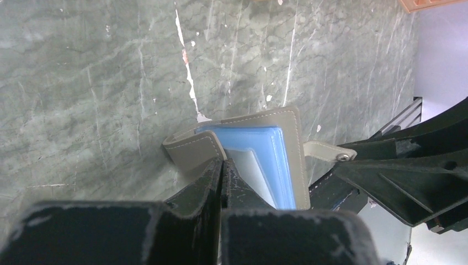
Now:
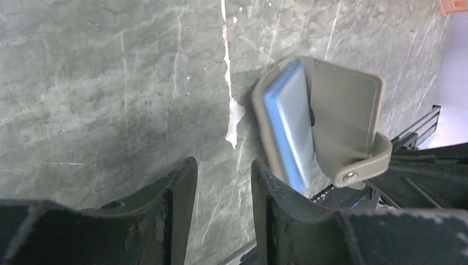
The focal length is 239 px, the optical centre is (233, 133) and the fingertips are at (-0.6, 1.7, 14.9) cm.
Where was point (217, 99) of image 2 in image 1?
[184, 115]
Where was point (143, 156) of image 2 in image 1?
[119, 172]
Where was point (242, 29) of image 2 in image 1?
[201, 51]
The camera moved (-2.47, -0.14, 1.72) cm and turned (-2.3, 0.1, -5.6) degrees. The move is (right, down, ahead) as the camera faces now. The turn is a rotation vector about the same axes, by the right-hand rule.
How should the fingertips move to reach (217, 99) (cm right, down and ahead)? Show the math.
Same point in image 1: (184, 115)
Lens distortion: small
Without the rotation = (184, 115) rotated by (2.3, -0.1, 5.6) degrees = (186, 101)
Disparity in x = 186 - 217 = -31 px
Pixels from centre = 186 - 233 = -47 px
Depth = (focal length · move right - pixels from centre · move ahead) / disparity = (239 · (-2.47) - (-47) · 1.72) / (-31) = (-590.33 - (-80.84)) / (-31) = -509.49 / (-31) = 16.4 cm
Right of the camera = (x - centre x) · depth / focal length = (217 - 233) · 16.4 / 239 = -1.1 cm
Down from the camera = (y - centre y) · depth / focal length = (99 - 133) · 16.4 / 239 = -2.3 cm
From the fingertips = (right, down, depth) - fingertips = (-1.1, -2.3, 16.4) - (-0.6, 1.7, 14.9) = (-0.5, -4.0, 1.5) cm
Would the fingertips close on that exact spot? no
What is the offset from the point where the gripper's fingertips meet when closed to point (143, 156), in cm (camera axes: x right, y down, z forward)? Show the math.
Same point in image 1: (119, 172)
Lens distortion: small
Without the rotation = (119, 172) rotated by (2.3, -0.1, 5.6) degrees = (116, 151)
Disparity in x = 116 - 143 = -27 px
Pixels from centre = 116 - 233 = -117 px
Depth = (focal length · move right - pixels from centre · move ahead) / disparity = (239 · (-2.47) - (-117) · 1.72) / (-27) = (-590.33 - (-201.24)) / (-27) = -389.09 / (-27) = 14.4 cm
Right of the camera = (x - centre x) · depth / focal length = (143 - 233) · 14.4 / 239 = -5.4 cm
Down from the camera = (y - centre y) · depth / focal length = (156 - 133) · 14.4 / 239 = 1.4 cm
From the fingertips = (right, down, depth) - fingertips = (-5.4, 1.4, 14.4) - (-0.6, 1.7, 14.9) = (-4.8, -0.3, -0.5) cm
Would the fingertips close on that exact spot? maybe
